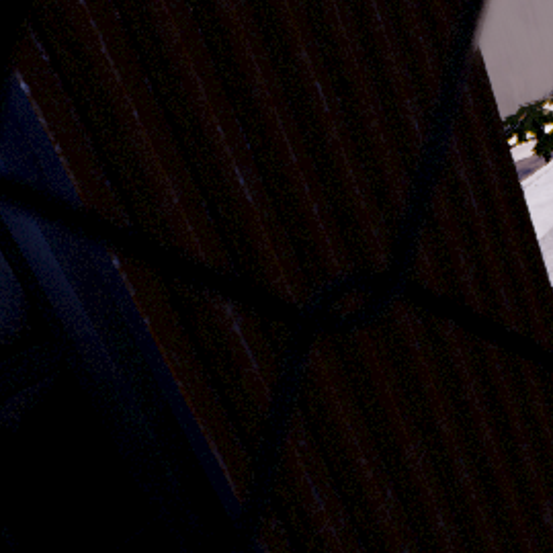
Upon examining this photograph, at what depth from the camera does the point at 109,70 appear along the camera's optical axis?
1198 mm

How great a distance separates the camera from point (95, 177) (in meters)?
1.13

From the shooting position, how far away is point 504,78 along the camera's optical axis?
12.6 m

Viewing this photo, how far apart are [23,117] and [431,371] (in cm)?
107

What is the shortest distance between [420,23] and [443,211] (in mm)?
517

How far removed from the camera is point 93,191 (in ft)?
3.69

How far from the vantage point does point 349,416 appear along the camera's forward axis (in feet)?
4.65

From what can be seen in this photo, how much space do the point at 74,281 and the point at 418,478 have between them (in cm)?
93

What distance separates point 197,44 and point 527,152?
18.6 metres

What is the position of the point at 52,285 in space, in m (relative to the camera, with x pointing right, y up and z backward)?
(-0.37, -0.03, -1.16)

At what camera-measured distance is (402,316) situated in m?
1.61

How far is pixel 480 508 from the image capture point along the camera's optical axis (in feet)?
5.56

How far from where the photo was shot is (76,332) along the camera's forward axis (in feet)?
3.86

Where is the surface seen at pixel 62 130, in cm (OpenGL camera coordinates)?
(-32, 21, -112)

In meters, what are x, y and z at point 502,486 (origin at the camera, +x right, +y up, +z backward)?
(0.67, -0.62, -1.79)

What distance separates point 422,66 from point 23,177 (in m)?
1.18

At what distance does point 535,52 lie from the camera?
13.8 meters
